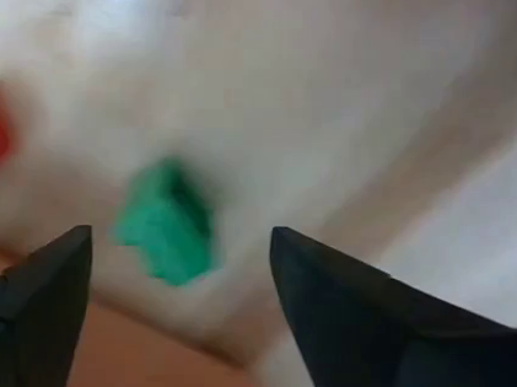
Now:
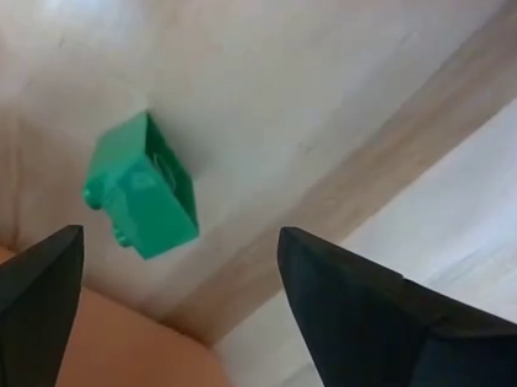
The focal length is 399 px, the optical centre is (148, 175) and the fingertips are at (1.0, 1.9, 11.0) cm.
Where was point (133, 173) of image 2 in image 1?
[159, 210]
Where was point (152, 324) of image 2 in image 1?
[187, 350]
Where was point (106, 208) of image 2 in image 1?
[139, 243]
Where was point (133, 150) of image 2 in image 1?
[157, 192]
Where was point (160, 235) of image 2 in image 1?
[186, 264]
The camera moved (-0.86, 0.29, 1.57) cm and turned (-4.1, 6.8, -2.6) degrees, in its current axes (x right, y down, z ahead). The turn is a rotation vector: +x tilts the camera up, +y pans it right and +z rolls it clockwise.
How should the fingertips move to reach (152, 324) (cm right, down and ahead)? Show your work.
Match in image 1: (187, 350)
Lens distortion: small
Without the rotation = (187, 350) rotated by (4.1, -6.8, 2.6) degrees = (132, 317)
Parallax in x = 132 - 152 = -20 px
Pixels from centre = 132 - 148 = -16 px
Depth = (focal length * move right - pixels from centre * move ahead) / parallax = (399 * (-0.86) - (-16) * 1.57) / (-20) = (-343.14 - (-25.12)) / (-20) = -318.02 / (-20) = 15.9 cm
Right of the camera = (x - centre x) * depth / focal length = (152 - 148) * 15.9 / 399 = 0.2 cm
Down from the camera = (y - centre y) * depth / focal length = (324 - 175) * 15.9 / 399 = 5.9 cm
Offset = (right, down, depth) - fingertips = (0.2, 5.9, 15.9) - (1.0, 1.9, 11.0) = (-0.8, 4.0, 4.9) cm
Between the fingers? no
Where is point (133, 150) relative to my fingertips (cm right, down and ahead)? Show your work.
Match in image 1: (157, 192)
Lens distortion: small
Without the rotation = (157, 192) rotated by (4.1, -6.8, 2.6) degrees = (109, 163)
Parallax in x = 109 - 133 = -24 px
Pixels from centre = 109 - 148 = -39 px
Depth = (focal length * move right - pixels from centre * move ahead) / parallax = (399 * (-0.86) - (-39) * 1.57) / (-24) = (-343.14 - (-61.23)) / (-24) = -281.91 / (-24) = 11.7 cm
Right of the camera = (x - centre x) * depth / focal length = (133 - 148) * 11.7 / 399 = -0.4 cm
Down from the camera = (y - centre y) * depth / focal length = (150 - 175) * 11.7 / 399 = -0.7 cm
Offset = (right, down, depth) - fingertips = (-0.4, -0.7, 11.7) - (1.0, 1.9, 11.0) = (-1.4, -2.6, 0.7) cm
Between the fingers? no
